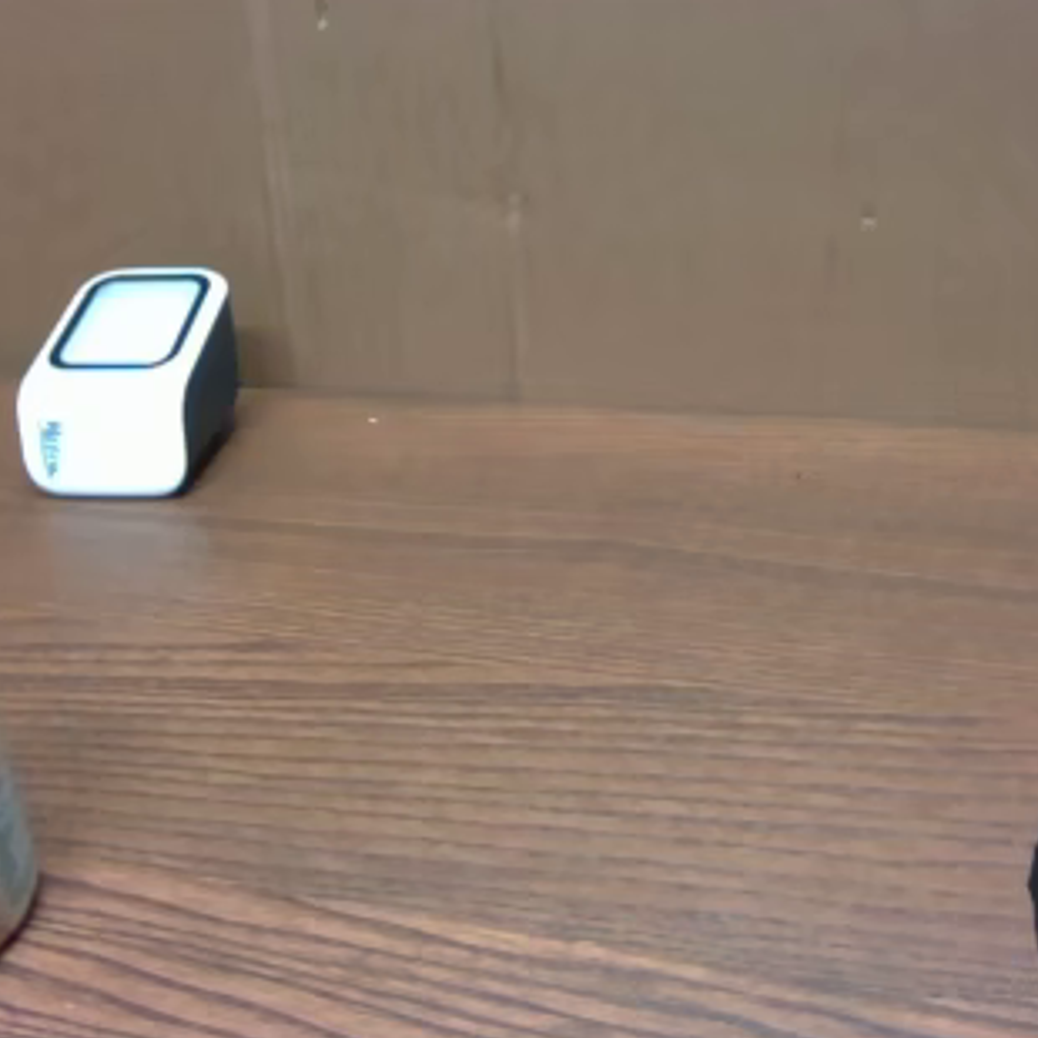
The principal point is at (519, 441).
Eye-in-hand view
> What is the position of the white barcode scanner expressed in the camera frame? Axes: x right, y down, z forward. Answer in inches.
(-7.7, -1.1, 21.6)
